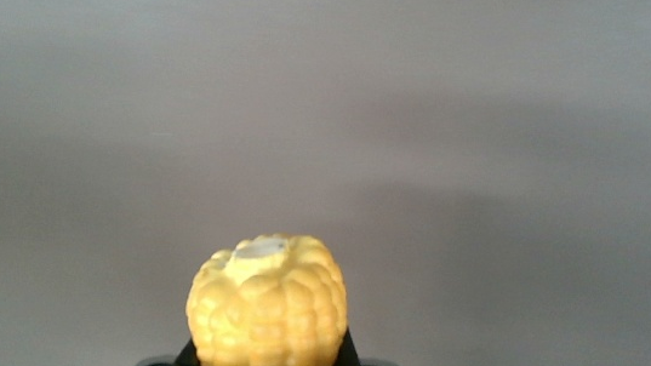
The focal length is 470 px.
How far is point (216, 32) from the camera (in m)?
0.291
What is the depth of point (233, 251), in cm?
14.1
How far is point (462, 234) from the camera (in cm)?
31.2
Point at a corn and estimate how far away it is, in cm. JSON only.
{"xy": [267, 299], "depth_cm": 12.2}
